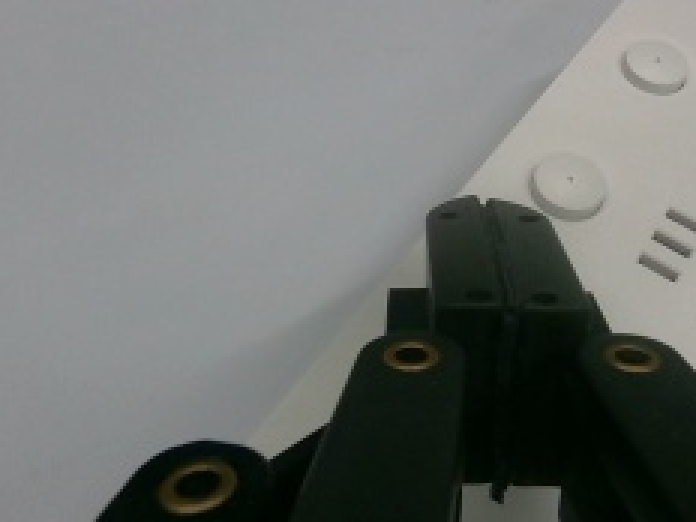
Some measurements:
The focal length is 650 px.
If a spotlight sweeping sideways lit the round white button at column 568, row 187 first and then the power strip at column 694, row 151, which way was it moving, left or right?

Right.

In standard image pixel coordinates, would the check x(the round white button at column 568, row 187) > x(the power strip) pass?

No.

